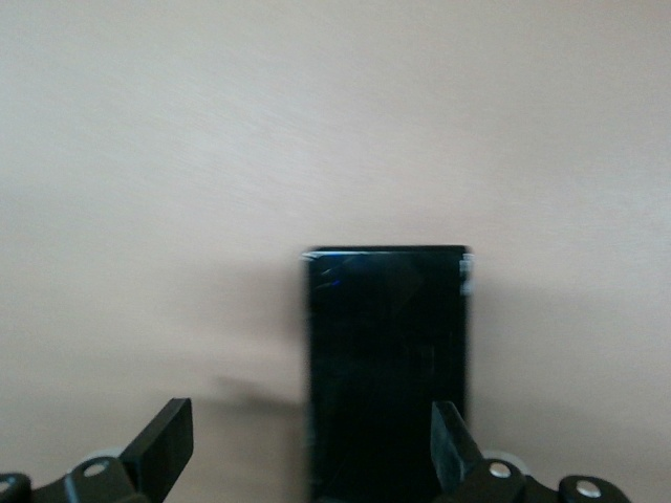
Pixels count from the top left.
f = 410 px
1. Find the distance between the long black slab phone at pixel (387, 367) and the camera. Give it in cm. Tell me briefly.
15.6 cm from the camera.
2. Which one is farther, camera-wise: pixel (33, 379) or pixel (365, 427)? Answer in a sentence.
I think pixel (33, 379).
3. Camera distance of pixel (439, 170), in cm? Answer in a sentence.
I'd say 17.5 cm.
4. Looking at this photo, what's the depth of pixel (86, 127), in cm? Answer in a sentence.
I'd say 17.5 cm.
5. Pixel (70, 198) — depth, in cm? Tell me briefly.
17.8 cm.
